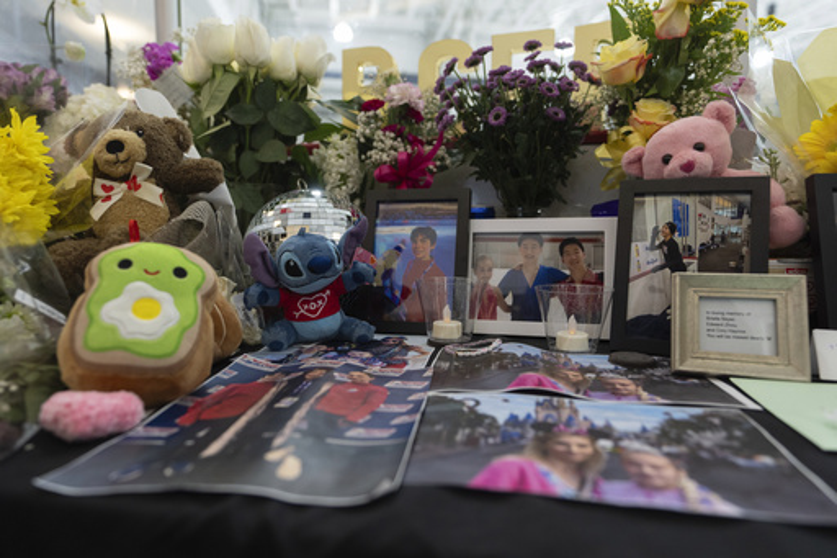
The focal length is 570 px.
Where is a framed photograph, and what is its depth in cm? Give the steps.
Pixel: (680, 247)
Edges: (610, 347), (747, 177)
Size in the image = sqrt((747 - 610)^2 + (347 - 177)^2) = 218 px
Actual size ≈ 27.6 cm
Depth = focal length * actual size / size in the image = 570 * 27.6 / 218 = 72.2 cm
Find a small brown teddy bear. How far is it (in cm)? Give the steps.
Pixel: (133, 185)
Edges: (59, 272), (183, 123)
Size in the image = sqrt((183 - 59)^2 + (272 - 123)^2) = 194 px
Actual size ≈ 26.3 cm
Depth = focal length * actual size / size in the image = 570 * 26.3 / 194 = 77.3 cm
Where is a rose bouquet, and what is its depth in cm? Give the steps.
Pixel: (254, 107)
Edges: (241, 18), (268, 200)
Size in the image = sqrt((268 - 241)^2 + (200 - 18)^2) = 184 px
Actual size ≈ 30.5 cm
Depth = focal length * actual size / size in the image = 570 * 30.5 / 184 = 94.5 cm
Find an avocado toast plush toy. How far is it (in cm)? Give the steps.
Pixel: (141, 323)
Edges: (82, 390), (200, 257)
Size in the image = sqrt((200 - 82)^2 + (390 - 257)^2) = 178 px
Actual size ≈ 16.3 cm
Depth = focal length * actual size / size in the image = 570 * 16.3 / 178 = 52.2 cm
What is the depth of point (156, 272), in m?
0.55
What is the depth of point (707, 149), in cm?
73.8
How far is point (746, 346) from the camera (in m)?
0.62
